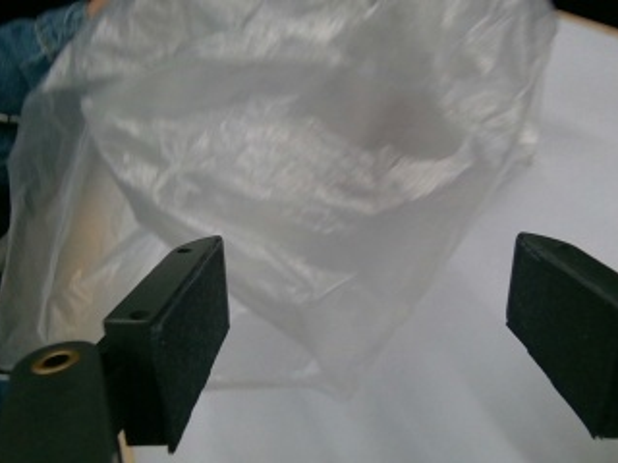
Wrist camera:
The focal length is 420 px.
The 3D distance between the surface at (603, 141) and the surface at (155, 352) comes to 346 millimeters.
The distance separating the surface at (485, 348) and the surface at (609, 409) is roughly 144 millimeters.
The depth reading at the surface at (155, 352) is 67 millimeters.
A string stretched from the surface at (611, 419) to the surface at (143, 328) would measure 80 millimeters.
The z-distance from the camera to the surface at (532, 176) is 286 millimeters.
